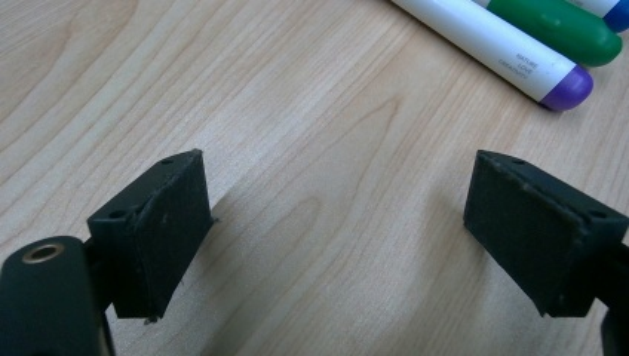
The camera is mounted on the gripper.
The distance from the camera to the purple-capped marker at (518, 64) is 112 mm.
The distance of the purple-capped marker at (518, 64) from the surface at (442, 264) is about 75 mm.
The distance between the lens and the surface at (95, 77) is 121 mm.
